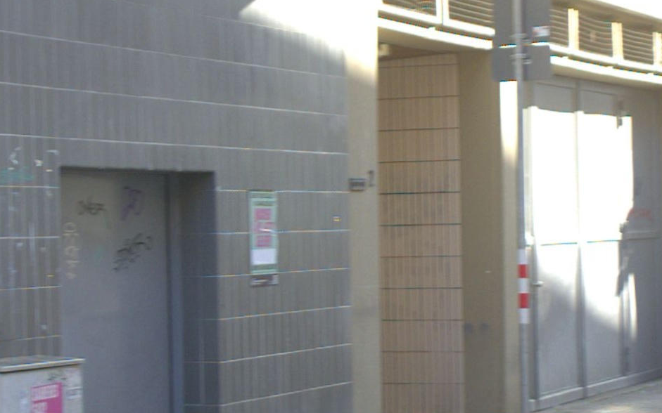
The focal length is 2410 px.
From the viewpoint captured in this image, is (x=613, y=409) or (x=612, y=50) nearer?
(x=613, y=409)

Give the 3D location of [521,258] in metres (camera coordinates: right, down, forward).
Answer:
(1.51, 0.41, 19.24)

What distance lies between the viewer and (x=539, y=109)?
64.6 ft

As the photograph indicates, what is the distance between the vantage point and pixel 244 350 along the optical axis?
46.5 ft

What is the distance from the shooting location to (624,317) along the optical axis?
2358cm

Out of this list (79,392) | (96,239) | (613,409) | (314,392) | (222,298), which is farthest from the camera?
(613,409)

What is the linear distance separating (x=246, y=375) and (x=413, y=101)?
5.75 meters

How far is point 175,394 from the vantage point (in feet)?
46.1

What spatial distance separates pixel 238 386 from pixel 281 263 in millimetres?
952

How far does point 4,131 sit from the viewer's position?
11606 millimetres

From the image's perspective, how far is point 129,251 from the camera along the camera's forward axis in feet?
44.4

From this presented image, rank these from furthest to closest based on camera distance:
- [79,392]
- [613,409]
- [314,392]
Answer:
[613,409] > [314,392] > [79,392]

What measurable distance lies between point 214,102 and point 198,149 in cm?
39

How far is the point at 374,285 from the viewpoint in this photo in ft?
53.1

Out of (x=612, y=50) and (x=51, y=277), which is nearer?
(x=51, y=277)

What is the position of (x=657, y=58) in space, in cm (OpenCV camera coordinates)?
(321, -145, 2399)

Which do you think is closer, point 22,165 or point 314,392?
point 22,165

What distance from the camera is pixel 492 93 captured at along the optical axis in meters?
19.3

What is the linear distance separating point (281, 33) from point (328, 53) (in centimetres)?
74

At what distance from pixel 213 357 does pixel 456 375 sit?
18.2ft

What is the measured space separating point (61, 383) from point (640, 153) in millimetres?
13823

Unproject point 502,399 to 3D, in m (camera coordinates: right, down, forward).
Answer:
(1.37, 1.53, 19.27)

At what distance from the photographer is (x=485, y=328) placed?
19.3 metres
